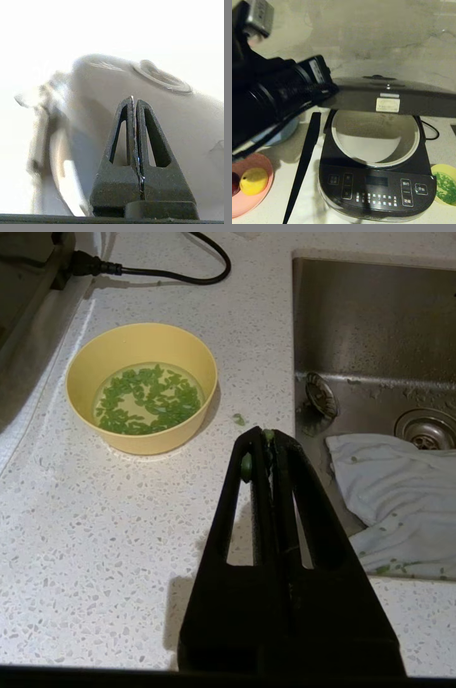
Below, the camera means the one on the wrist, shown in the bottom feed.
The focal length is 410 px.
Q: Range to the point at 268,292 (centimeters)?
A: 41.7 centimeters.
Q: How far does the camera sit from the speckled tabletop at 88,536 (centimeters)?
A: 31.2 centimeters.
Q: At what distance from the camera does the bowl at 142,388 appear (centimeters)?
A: 35.5 centimeters.
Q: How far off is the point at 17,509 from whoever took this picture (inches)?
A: 12.9 inches.
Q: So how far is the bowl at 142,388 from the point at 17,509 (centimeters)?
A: 14.4 centimeters.
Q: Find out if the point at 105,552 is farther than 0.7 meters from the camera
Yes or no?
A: No.
